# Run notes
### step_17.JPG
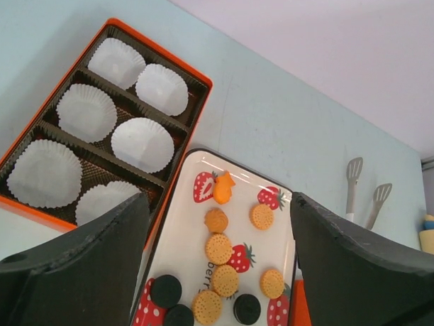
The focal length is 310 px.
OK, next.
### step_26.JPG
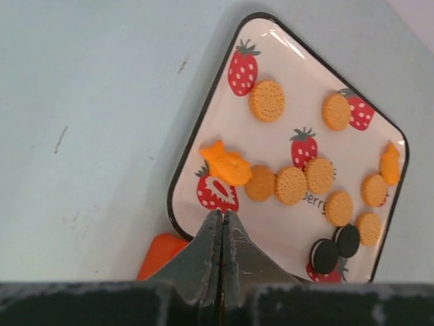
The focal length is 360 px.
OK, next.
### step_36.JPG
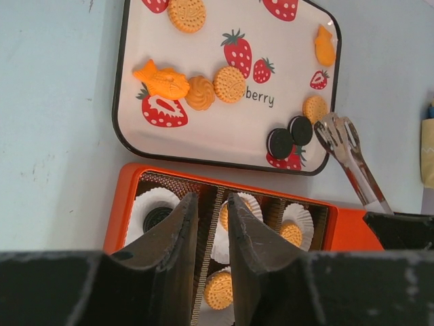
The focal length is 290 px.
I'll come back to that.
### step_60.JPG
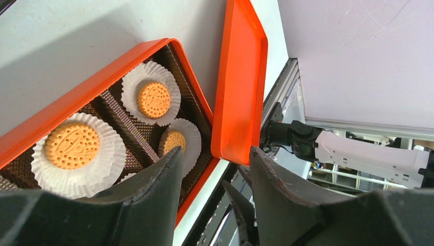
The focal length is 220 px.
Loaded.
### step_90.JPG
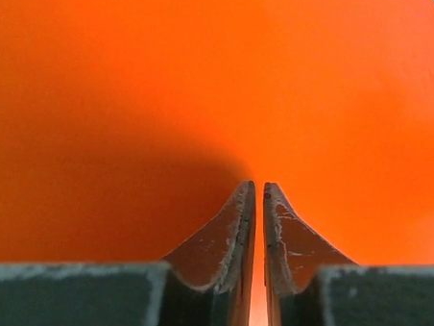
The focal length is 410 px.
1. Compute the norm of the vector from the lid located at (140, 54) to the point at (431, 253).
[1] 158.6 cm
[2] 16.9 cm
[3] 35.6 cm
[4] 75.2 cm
2
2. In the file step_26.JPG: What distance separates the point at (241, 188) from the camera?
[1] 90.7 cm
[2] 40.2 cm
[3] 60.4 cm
2
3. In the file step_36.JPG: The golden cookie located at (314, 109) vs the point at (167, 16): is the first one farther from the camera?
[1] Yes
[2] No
1
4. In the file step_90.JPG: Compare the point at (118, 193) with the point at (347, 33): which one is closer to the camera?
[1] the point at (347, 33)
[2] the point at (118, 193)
2
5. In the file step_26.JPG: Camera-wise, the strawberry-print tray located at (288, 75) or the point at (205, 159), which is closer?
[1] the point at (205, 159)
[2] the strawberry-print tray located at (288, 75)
1
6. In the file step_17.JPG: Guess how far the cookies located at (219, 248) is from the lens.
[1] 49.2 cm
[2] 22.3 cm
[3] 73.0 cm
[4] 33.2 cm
1
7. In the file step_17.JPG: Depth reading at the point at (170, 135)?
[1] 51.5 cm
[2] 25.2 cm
1
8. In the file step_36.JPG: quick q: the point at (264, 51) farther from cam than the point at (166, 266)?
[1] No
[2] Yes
2
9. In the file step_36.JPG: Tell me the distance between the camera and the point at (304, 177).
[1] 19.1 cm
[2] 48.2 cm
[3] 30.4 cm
2
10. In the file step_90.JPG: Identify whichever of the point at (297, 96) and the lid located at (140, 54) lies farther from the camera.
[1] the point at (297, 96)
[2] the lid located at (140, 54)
1
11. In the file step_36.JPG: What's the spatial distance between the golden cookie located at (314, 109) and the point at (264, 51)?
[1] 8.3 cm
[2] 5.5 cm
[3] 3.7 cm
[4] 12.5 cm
4
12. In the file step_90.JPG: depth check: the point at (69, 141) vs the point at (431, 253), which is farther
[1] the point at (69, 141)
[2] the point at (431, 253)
2
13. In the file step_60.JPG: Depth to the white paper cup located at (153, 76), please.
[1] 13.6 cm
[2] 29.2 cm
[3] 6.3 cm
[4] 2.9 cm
2
